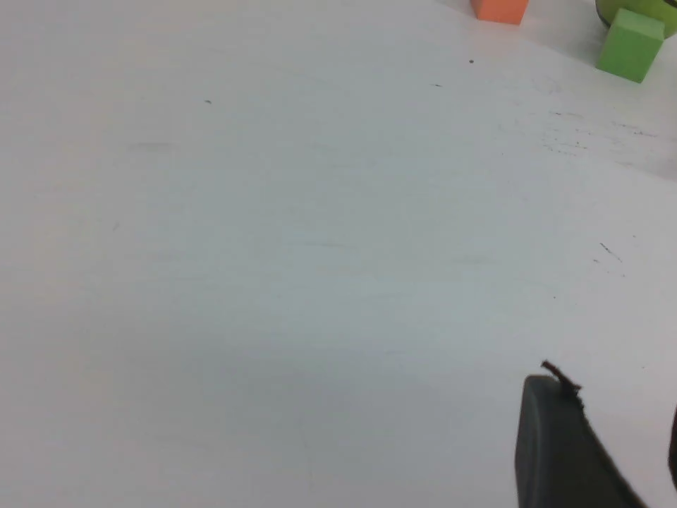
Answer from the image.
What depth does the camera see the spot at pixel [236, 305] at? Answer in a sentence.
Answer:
That's 25.5 centimeters.
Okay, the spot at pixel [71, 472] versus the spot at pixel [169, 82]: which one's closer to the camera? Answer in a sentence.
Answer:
The nearer one is the spot at pixel [71, 472].
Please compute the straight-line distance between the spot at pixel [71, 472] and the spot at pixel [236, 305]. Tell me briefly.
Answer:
Somewhere around 8.3 centimeters.
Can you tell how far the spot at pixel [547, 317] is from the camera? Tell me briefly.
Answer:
Approximately 27.3 centimeters.
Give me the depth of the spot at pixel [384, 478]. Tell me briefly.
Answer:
Roughly 21.0 centimeters.
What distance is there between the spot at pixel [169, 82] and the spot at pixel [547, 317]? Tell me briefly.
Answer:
Roughly 23.8 centimeters in a straight line.
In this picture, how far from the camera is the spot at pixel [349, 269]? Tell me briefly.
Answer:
About 27.7 centimeters from the camera.
